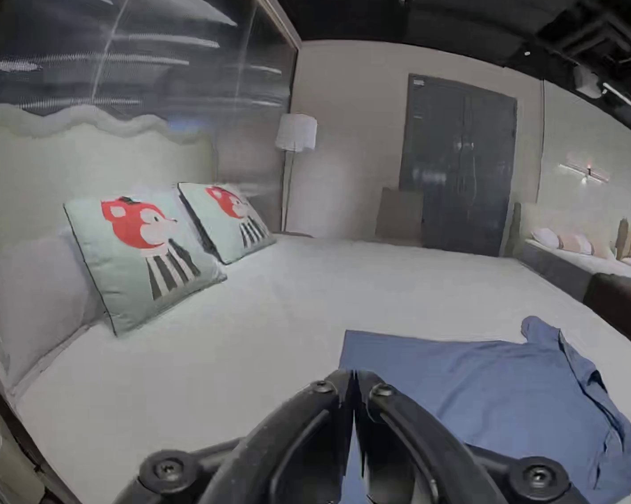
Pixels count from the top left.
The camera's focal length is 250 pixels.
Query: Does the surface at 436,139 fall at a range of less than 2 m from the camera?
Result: no
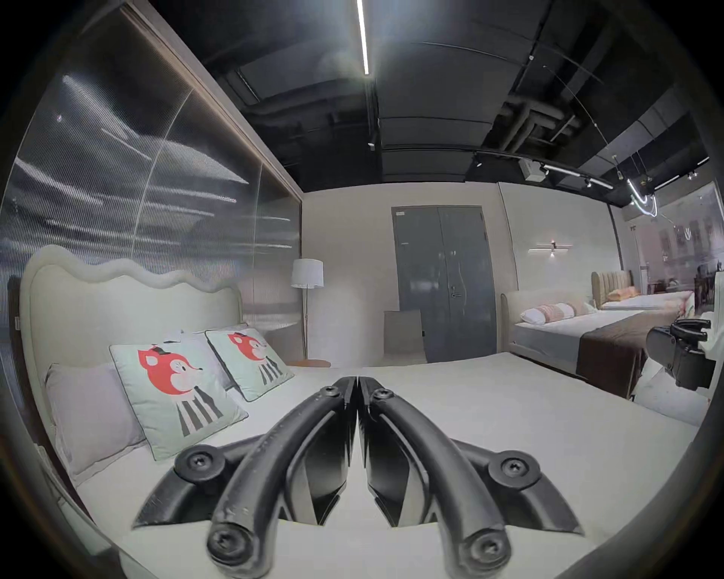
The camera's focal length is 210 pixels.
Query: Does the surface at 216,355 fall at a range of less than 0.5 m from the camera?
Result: no
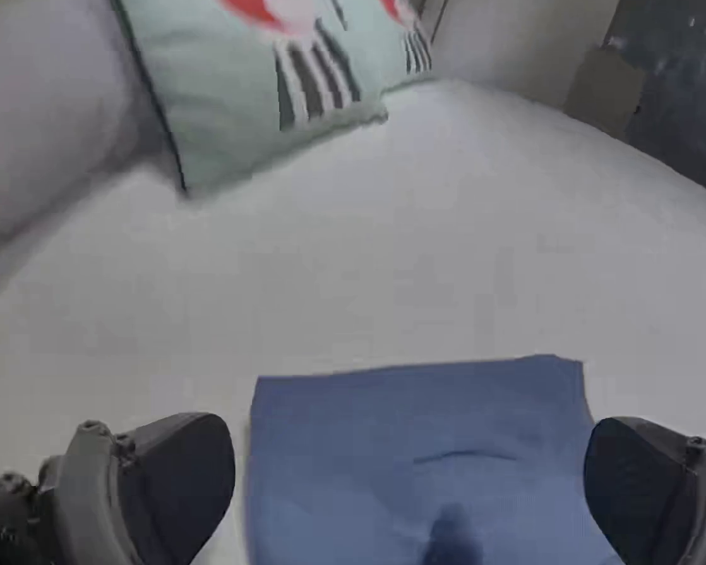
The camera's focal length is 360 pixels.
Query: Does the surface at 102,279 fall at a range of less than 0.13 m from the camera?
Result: no
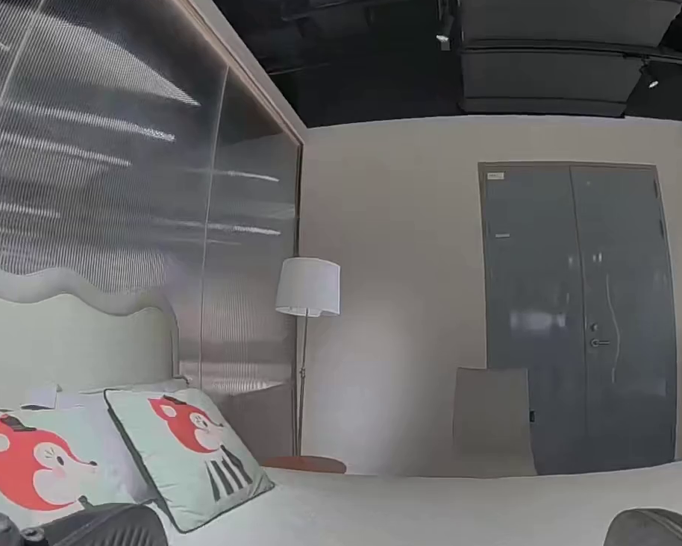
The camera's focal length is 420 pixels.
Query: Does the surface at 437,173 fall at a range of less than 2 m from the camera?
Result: no
